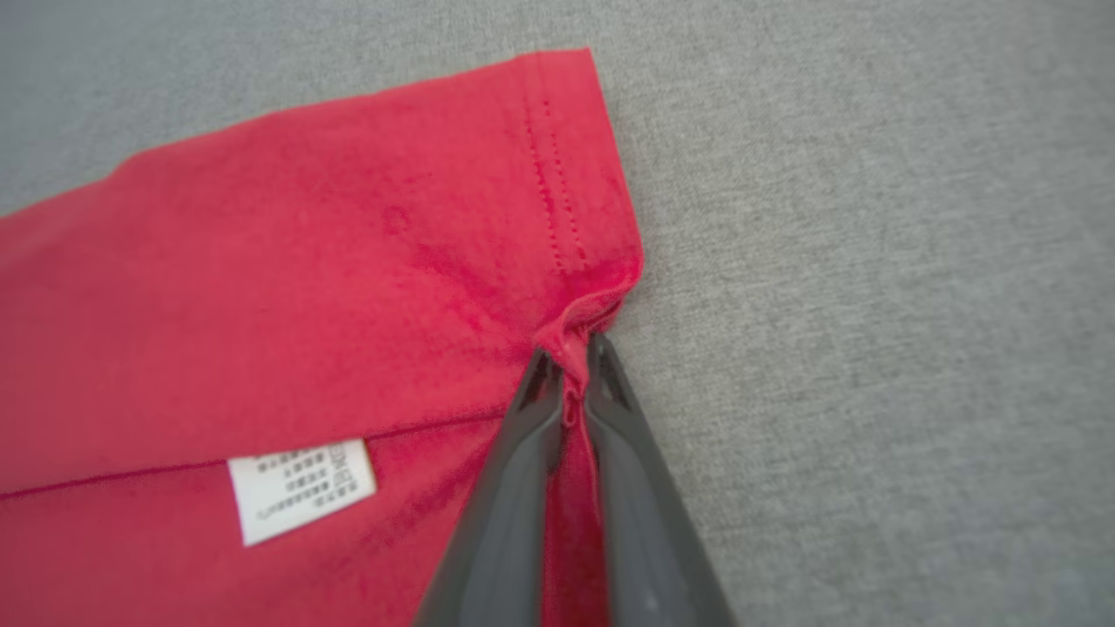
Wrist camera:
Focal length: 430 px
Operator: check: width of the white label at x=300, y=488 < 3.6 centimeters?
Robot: yes
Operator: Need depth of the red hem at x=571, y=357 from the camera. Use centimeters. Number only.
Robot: 8.7
